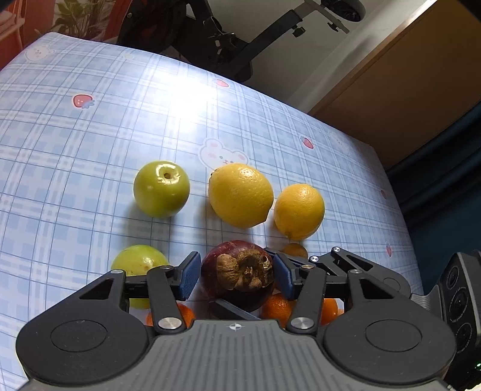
<question>If every pixel's x is replaced by image width minus x, does the green apple-like fruit at [161, 183] then sit to the left or right of the yellow citrus fruit at [241, 194]?</question>
<answer>right</answer>
<question>To touch the yellow citrus fruit at [241, 194] and then the green apple-like fruit at [161, 183], should the gripper travel to the left or right?</question>
<answer>left</answer>
